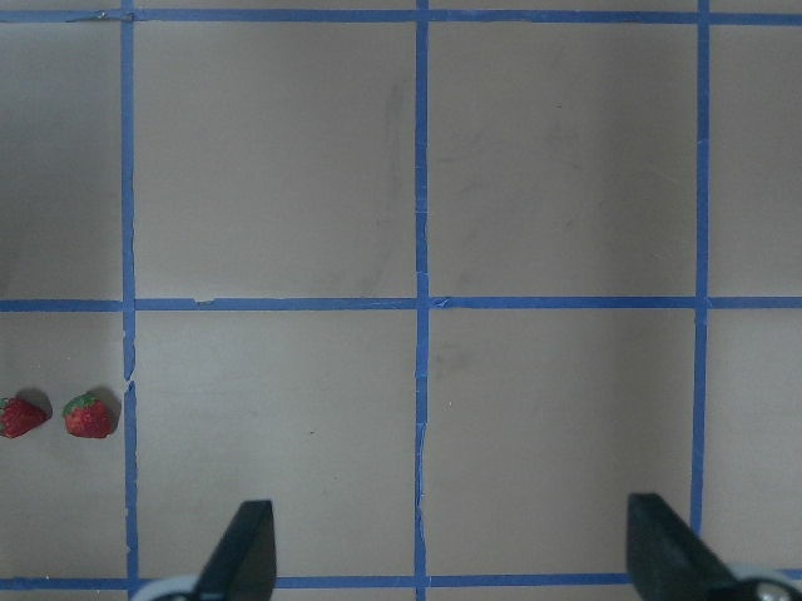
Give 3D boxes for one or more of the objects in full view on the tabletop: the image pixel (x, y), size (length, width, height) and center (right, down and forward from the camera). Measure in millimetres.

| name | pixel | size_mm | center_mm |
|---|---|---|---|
| red strawberry | [85, 416] | [35, 30, 26] | [-255, 95, 475] |

